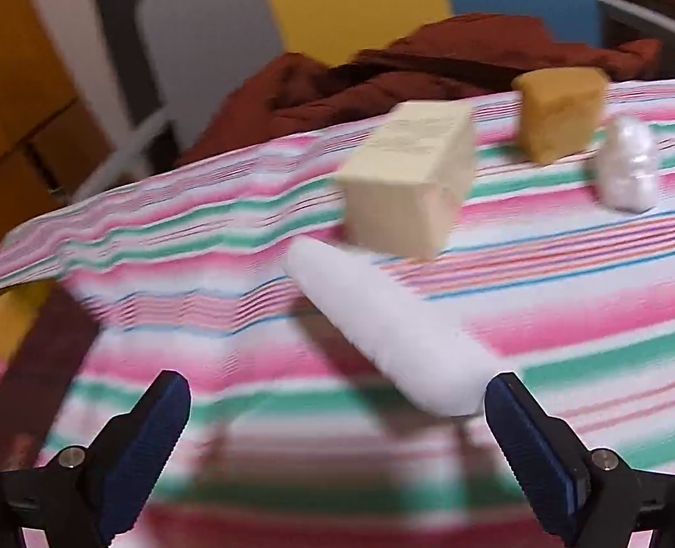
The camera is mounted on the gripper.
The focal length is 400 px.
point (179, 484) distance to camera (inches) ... 6.2
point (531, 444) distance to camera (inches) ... 3.2
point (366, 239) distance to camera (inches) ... 8.5
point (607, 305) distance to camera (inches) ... 5.9
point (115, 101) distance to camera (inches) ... 47.0
